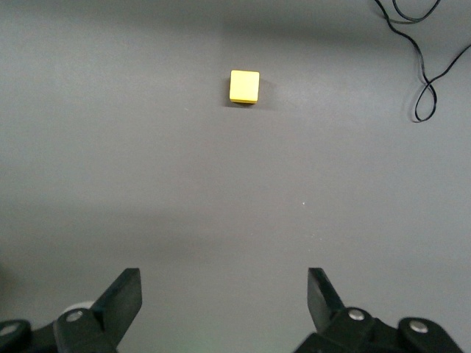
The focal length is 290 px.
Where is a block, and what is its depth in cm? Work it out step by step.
Location: (244, 86)
Edges: (229, 86), (259, 88)
Size in pixels = sqrt((259 - 229)^2 + (88 - 86)^2) = 30 px
Real size ≈ 5.3 cm
Depth = focal length * real size / size in pixels = 290 * 5.3 / 30 = 51.2 cm
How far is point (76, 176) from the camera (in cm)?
58.6
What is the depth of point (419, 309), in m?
0.614
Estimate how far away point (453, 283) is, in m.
0.603
